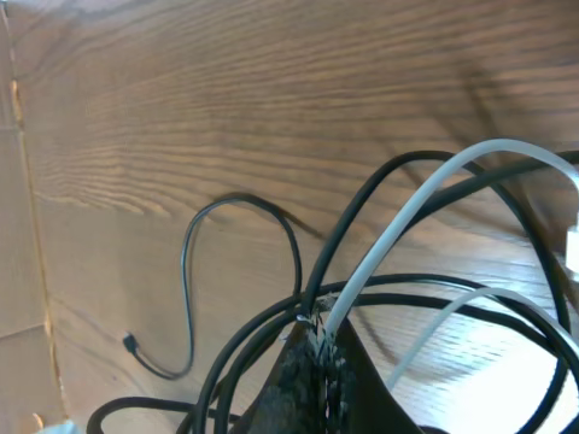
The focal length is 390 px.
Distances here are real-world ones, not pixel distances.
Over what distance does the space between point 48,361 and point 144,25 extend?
72.4cm

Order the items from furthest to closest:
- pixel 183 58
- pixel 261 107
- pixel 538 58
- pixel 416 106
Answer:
1. pixel 183 58
2. pixel 261 107
3. pixel 416 106
4. pixel 538 58

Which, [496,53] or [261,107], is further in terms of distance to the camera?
[261,107]

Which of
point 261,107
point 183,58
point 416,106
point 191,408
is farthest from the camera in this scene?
point 191,408

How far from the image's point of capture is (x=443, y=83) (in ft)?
0.647

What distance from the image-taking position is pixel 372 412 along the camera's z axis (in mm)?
60

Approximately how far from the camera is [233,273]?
0.350 m

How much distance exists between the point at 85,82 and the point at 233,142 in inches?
12.34

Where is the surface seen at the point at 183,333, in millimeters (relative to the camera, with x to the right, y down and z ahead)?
(-113, 125, 429)

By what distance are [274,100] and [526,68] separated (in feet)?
0.541

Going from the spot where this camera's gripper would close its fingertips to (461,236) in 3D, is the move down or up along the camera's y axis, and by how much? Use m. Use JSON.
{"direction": "up", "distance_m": 0.024}

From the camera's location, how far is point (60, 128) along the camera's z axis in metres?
0.605

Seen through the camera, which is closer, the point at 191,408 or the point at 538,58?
the point at 538,58

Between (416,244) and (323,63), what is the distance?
0.128m

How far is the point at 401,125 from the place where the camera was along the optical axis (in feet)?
0.712

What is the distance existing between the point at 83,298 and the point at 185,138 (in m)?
0.413

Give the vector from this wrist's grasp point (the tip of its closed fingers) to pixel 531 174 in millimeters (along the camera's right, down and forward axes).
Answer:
(107, -54, 79)

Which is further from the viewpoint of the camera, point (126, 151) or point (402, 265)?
point (126, 151)

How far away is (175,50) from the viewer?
364 mm

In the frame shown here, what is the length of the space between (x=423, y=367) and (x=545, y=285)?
8.8 cm

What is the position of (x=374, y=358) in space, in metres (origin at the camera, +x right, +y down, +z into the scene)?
(0.056, 0.093, 0.254)

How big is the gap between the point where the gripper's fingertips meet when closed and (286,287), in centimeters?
21.0

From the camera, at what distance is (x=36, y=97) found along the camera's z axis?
2.183ft

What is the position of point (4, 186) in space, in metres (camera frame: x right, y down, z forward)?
(-0.519, -0.056, 0.742)

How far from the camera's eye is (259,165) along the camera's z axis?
0.305 m

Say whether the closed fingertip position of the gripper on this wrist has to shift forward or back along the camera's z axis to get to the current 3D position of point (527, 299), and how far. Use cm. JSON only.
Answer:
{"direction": "forward", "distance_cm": 8.8}

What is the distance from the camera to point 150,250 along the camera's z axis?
455 mm
